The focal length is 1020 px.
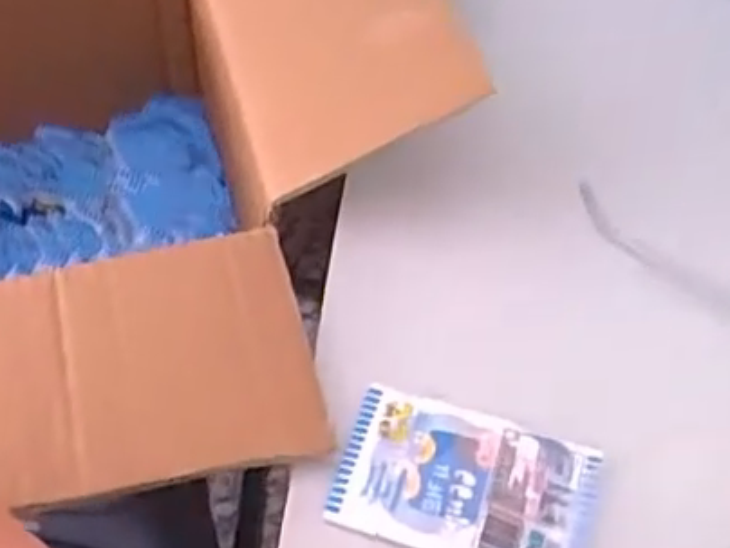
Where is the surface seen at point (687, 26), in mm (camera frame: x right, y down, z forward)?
(185, -144, 621)

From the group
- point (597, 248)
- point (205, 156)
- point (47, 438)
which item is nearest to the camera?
point (47, 438)

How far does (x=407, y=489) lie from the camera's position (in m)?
0.433

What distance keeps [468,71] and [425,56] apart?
0.025 m

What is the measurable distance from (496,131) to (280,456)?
0.759ft

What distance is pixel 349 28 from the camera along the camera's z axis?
0.563m

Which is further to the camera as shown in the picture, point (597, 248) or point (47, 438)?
point (597, 248)

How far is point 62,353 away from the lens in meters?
0.460

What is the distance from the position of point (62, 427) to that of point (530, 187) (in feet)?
0.893

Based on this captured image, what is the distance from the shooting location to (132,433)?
432mm

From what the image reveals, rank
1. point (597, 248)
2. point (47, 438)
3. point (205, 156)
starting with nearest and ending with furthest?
point (47, 438), point (597, 248), point (205, 156)

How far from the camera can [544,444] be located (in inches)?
17.79

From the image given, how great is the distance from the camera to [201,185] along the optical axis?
731 mm

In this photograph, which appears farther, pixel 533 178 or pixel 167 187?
pixel 167 187

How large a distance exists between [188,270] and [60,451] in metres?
0.104

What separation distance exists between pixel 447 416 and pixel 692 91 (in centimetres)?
24.9

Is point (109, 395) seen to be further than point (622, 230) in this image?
No

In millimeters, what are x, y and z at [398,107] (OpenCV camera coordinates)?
(18, -93, 578)

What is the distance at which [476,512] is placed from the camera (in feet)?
1.407

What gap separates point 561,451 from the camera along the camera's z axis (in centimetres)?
45.1

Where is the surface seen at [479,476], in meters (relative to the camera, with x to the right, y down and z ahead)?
(0.047, 0.085, 0.438)

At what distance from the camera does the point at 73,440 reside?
43.4 cm

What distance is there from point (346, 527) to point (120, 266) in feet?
0.538
